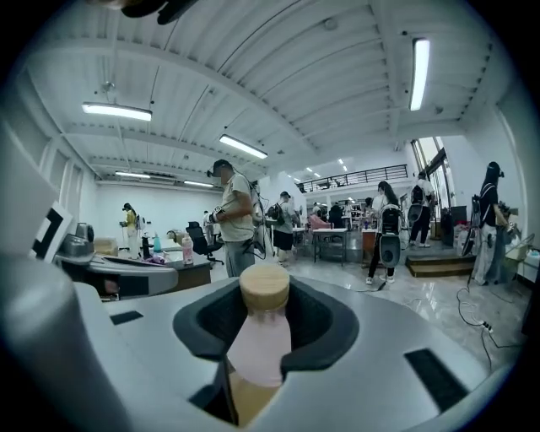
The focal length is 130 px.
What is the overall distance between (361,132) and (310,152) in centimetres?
128.1

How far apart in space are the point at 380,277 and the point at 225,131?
12.721 feet

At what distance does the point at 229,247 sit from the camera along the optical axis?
1.183 m

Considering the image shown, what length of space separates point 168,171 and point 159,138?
1705mm

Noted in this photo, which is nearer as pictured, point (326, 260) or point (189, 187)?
point (326, 260)

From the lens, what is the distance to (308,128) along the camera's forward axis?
2217 mm

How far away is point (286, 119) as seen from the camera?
1.972 m

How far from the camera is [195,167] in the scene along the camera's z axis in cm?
373.3

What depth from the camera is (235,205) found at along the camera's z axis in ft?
3.695

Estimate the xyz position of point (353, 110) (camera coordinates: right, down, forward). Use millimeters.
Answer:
(1457, -1771, 1559)

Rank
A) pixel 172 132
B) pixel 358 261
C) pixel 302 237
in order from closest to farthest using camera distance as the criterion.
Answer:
pixel 172 132 → pixel 358 261 → pixel 302 237

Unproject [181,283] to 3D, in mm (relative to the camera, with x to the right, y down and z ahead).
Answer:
(-573, 464, 687)

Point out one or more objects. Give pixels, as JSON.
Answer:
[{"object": "small pale-pink bottle-shaped container", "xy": [258, 355]}]

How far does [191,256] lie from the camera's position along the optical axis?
2.558ft

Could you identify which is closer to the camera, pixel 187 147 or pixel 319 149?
pixel 187 147

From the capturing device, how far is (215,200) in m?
5.380

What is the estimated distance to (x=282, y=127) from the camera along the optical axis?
2.015 m

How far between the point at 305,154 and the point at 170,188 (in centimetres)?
488.9
